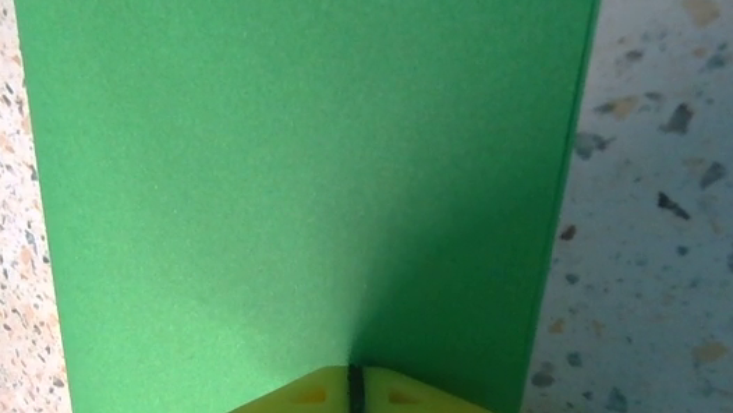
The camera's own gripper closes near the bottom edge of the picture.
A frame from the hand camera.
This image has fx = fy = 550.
How big is the sideways gap from the hand to the flat paper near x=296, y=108, and which way (metres)?

Left: 0.010 metres

What's the approach-axis offset to the flat paper from the fingertips (metres)?

0.010 metres

Quick one: in the hand's frame, is the flat paper up or down from the tool line, and how far (metres)?

Up: 0.048 metres

